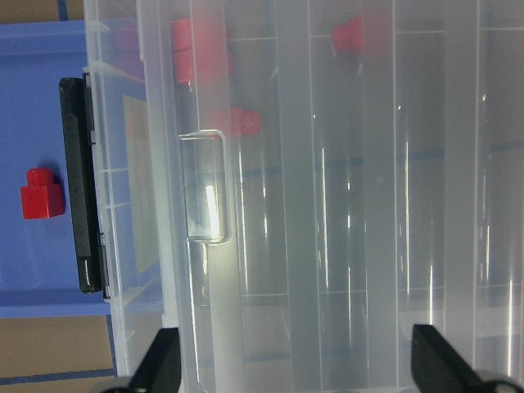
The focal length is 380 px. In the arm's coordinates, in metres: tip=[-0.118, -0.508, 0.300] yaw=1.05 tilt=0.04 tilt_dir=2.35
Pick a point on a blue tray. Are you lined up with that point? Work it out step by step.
Blue tray: pixel (33, 106)
Going straight down, the gripper lands at: (274, 226)
Offset right in the image: about -0.280 m
Offset up in the image: about 0.149 m
Image right, in the arm's axes = (cos(yaw), sin(yaw)) = (cos(1.05), sin(1.05)) = (0.498, 0.867)
Image up, in the arm's axes = (-sin(yaw), cos(yaw)) = (-0.867, 0.498)
Move = offset right * image right + offset up * image up = -0.280 * (0.498, 0.867) + 0.149 * (-0.867, 0.498) = (-0.269, -0.169) m
Target = tip + move = (-0.118, -0.508) + (-0.269, -0.169) = (-0.387, -0.677) m
Distance to move = sqrt((-0.269)^2 + (-0.169)^2) = 0.318 m
Lined up (within 0.02 m)? 0.318 >= 0.02, so no
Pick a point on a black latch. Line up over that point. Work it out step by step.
Black latch: pixel (82, 189)
Going straight down, the gripper lands at: (274, 226)
Offset right in the image: about -0.160 m
Offset up in the image: about 0.057 m
Image right, in the arm's axes = (cos(yaw), sin(yaw)) = (cos(1.05), sin(1.05)) = (0.498, 0.867)
Image up, in the arm's axes = (-sin(yaw), cos(yaw)) = (-0.867, 0.498)
Move = offset right * image right + offset up * image up = -0.160 * (0.498, 0.867) + 0.057 * (-0.867, 0.498) = (-0.129, -0.110) m
Target = tip + move = (-0.118, -0.508) + (-0.129, -0.110) = (-0.247, -0.618) m
Distance to move = sqrt((-0.129)^2 + (-0.110)^2) = 0.170 m
Lined up to begin with (within 0.02 m)? 0.170 >= 0.02, so no
